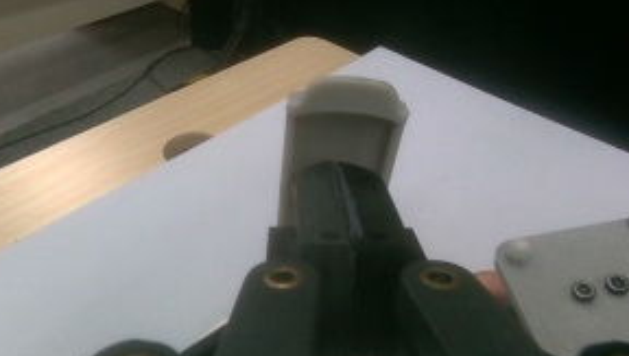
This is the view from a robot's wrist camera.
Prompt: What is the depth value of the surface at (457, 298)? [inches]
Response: 2.7 inches

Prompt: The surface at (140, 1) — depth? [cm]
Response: 152.0 centimetres

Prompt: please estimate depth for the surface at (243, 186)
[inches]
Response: 13.5 inches

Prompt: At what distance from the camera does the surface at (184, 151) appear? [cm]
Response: 39.6 centimetres

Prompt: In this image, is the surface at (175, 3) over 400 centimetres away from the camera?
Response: no

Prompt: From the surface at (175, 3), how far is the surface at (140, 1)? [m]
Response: 0.509 metres

